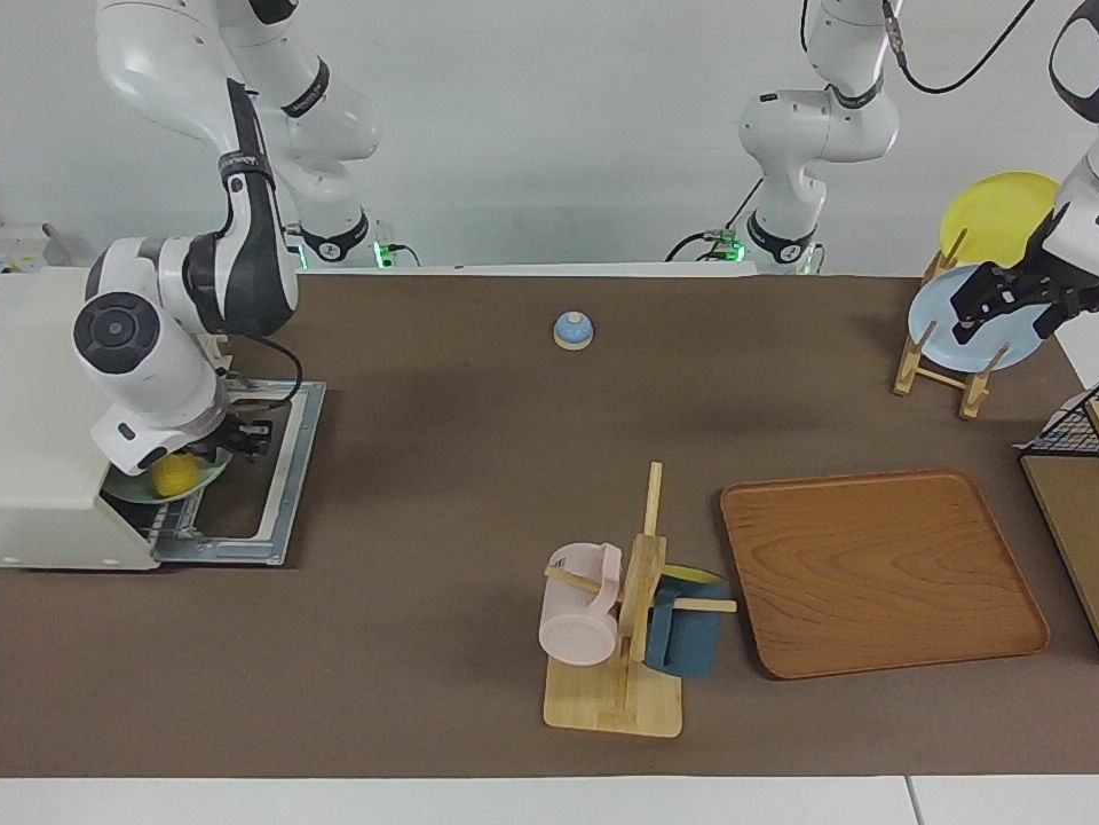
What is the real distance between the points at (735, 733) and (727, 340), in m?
0.61
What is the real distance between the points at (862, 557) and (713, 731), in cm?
31.2
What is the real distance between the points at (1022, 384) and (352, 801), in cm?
113.1
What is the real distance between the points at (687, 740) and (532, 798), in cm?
18.5
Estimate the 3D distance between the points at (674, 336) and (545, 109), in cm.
79.2
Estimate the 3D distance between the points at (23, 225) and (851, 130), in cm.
200.2
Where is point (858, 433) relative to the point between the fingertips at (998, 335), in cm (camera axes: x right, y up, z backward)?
-2.1, -11.4, -30.1
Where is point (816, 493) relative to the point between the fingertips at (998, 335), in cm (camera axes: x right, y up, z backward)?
-10.8, -19.6, -23.6
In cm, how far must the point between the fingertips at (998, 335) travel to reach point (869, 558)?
33.7
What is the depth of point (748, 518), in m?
0.96
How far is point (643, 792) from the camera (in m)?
0.78
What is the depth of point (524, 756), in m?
0.79
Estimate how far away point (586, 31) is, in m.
1.51
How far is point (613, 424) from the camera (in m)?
1.07
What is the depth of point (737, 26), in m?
1.51
